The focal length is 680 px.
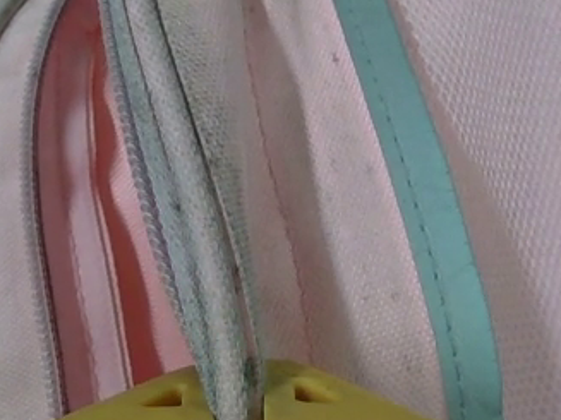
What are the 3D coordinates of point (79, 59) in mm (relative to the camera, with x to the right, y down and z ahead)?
(-44, -33, 143)

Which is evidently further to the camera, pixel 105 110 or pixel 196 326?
pixel 105 110

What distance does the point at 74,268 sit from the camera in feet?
0.432

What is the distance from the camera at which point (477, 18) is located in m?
0.141

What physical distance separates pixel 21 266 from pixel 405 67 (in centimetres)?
8.3

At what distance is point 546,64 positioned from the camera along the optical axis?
0.147 meters

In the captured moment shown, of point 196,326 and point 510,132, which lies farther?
point 510,132

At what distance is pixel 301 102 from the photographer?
119mm

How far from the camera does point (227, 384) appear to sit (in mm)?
76

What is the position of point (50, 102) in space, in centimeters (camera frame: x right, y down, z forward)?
(-4.9, -2.3, 13.9)

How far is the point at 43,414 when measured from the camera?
0.122m

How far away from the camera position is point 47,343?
12.5 cm

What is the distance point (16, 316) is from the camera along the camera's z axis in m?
0.128

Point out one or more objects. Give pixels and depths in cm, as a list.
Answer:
- darker pink slit (76, 175): 13.7 cm

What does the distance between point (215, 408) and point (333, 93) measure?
63mm

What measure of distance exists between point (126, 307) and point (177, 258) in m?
0.054
